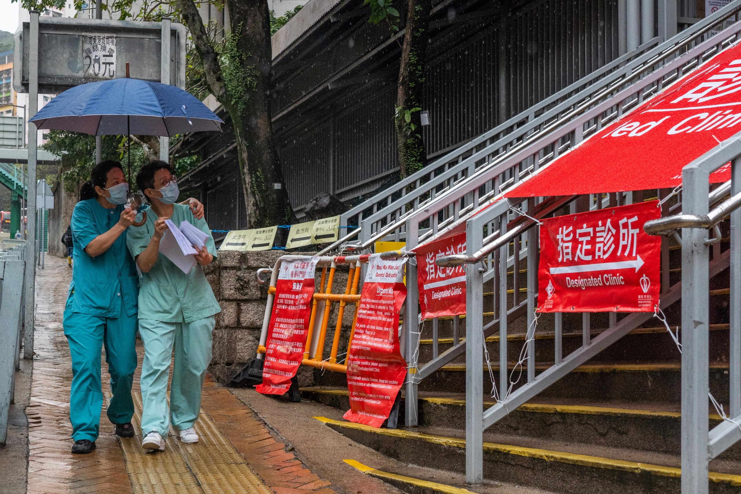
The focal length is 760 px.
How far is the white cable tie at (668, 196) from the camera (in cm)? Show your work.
Opposite edges: (657, 206), (682, 184)
Real size ≈ 14.7 cm
Size in pixels = √((682 - 657)² + (206 - 184)²) = 33 px
Distance from the camera = focal length × real size / size in pixels = 760 × 14.7 / 33 = 338.5 cm
